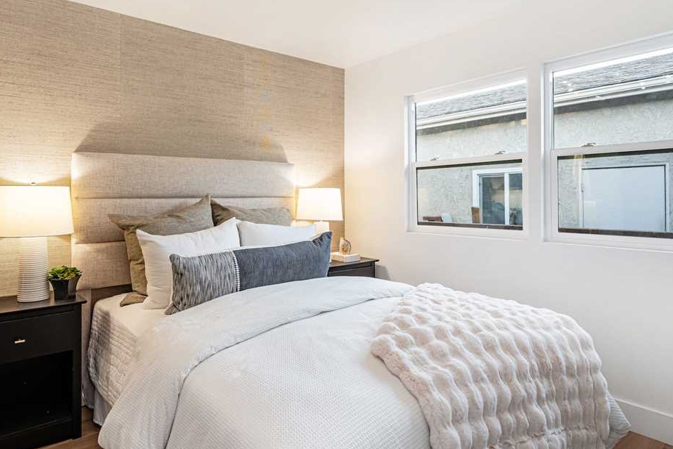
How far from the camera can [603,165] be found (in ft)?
9.11

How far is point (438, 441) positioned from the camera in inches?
51.3

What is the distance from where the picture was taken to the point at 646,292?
2550mm

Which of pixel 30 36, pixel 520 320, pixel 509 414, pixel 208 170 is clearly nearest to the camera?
pixel 509 414

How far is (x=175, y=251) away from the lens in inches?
90.2

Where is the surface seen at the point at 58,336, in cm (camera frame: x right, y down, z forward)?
(-143, 57, 217)

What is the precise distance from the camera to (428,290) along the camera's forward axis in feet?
7.46

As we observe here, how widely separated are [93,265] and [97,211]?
0.33 metres

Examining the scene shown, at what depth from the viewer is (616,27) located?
2.55 m

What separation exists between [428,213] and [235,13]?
82.8 inches

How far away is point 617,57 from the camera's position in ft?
8.73

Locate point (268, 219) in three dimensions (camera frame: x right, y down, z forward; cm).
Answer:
(-48, -4, 306)

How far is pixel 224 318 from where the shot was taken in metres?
1.73

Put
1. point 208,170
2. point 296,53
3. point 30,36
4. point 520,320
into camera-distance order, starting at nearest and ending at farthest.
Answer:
point 520,320 → point 30,36 → point 208,170 → point 296,53

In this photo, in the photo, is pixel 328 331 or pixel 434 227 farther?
pixel 434 227

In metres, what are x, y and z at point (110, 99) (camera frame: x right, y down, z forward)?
(-1.46, -0.80, 2.67)

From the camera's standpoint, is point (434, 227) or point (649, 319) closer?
point (649, 319)

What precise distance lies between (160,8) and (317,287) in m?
2.00

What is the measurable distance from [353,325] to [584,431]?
35.4 inches

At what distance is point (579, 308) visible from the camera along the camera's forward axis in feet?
9.14

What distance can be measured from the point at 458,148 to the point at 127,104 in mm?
2422

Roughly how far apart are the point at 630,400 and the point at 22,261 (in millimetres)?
3354

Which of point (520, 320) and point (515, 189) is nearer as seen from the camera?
point (520, 320)
